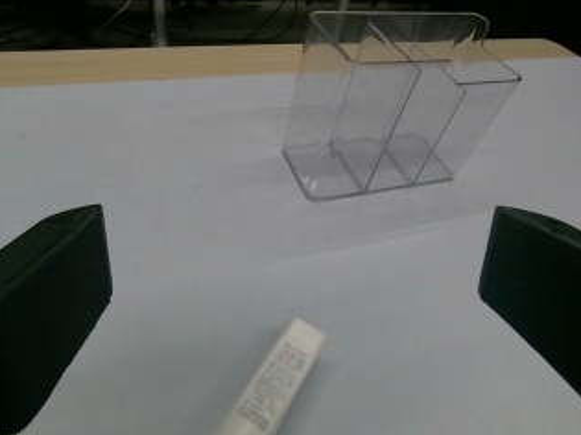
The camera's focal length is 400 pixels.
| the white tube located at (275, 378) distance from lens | 6.7 in |
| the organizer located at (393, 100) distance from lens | 9.0 in |
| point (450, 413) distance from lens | 7.7 in |
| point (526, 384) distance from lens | 8.4 in |
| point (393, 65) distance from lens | 8.2 in |
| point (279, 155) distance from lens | 11.8 in |
